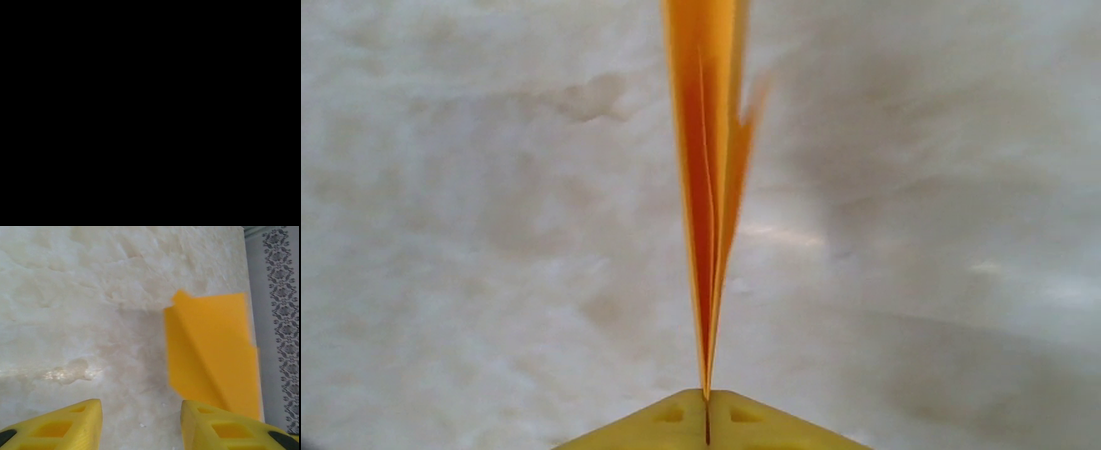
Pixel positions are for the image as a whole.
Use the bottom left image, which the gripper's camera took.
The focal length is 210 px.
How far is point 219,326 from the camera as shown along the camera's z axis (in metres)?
0.22

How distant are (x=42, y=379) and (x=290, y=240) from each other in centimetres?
77.9

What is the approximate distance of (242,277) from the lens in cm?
63.1

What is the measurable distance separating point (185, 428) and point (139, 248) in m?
0.30

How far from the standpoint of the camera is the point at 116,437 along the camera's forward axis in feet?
0.85

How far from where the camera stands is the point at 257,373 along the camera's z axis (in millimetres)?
224

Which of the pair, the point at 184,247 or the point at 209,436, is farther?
the point at 184,247

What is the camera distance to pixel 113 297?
27.7 cm

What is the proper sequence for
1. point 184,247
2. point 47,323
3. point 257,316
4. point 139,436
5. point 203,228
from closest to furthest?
1. point 47,323
2. point 139,436
3. point 184,247
4. point 203,228
5. point 257,316

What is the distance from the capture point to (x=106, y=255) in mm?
276

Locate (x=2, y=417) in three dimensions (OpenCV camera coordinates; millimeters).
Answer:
(-131, 70, 176)

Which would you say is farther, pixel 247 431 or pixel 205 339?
pixel 205 339

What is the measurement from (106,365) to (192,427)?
0.635 feet

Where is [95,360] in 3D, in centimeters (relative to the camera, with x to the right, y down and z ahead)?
(-6.6, 2.7, 24.8)

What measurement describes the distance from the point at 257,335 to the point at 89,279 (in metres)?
0.62

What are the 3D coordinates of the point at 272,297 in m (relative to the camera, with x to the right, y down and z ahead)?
(0.392, -0.130, 0.671)

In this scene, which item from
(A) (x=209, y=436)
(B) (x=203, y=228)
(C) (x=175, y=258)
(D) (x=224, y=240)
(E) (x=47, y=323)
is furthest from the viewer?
(D) (x=224, y=240)

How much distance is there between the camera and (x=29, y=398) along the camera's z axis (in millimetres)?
193

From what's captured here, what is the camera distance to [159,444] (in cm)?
30.9

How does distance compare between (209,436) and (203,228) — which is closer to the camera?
(209,436)

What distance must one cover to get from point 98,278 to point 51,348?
0.357 feet

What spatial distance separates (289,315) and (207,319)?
1.813ft

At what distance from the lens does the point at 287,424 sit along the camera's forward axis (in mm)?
633
